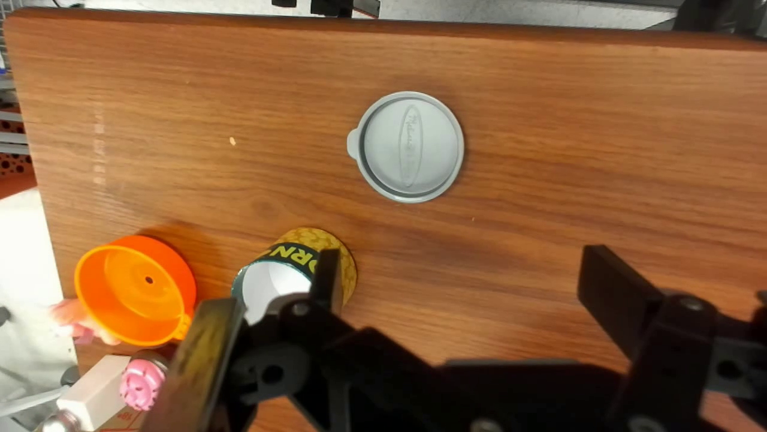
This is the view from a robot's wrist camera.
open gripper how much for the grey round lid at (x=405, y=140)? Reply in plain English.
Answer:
Roughly 2.6 inches.
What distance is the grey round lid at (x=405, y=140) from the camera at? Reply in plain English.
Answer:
I'd estimate 10.3 inches.
